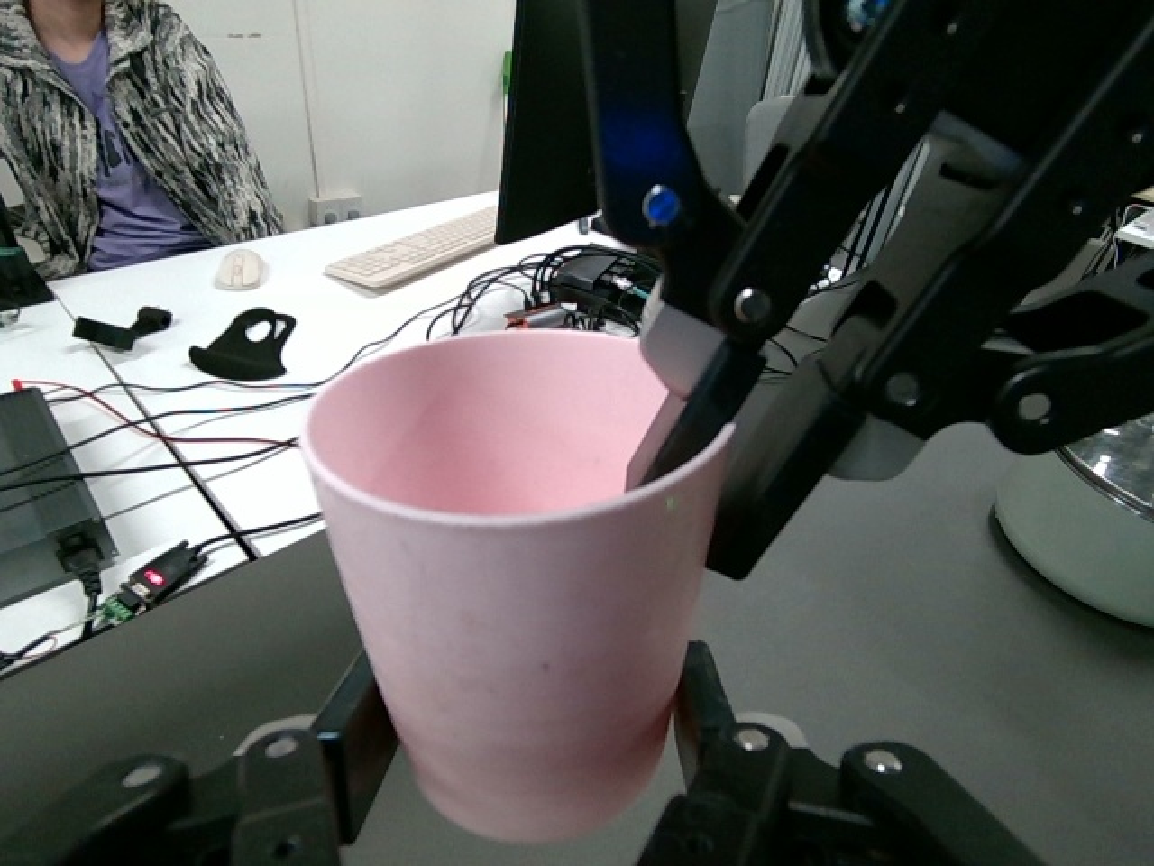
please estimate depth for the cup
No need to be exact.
Somewhere near 9 centimeters.
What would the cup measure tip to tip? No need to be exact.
Maybe 10 centimeters.
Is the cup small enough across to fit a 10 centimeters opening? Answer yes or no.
yes
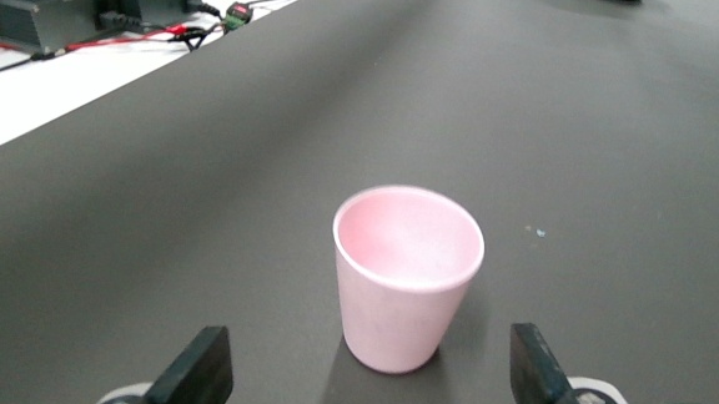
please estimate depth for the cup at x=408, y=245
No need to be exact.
Somewhere near 28 centimeters.
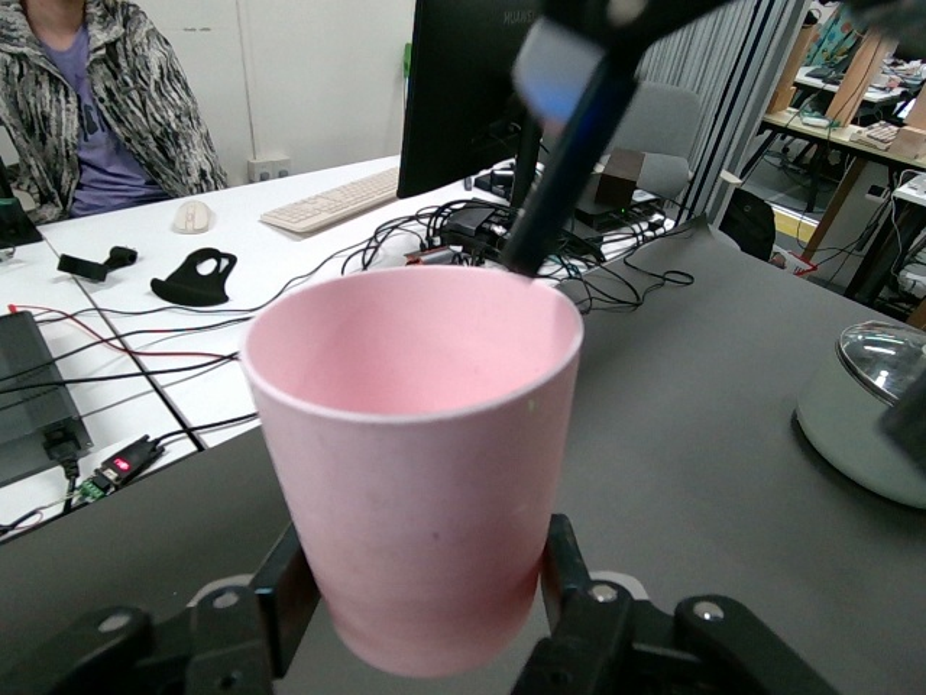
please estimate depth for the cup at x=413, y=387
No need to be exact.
Somewhere near 16 centimeters.
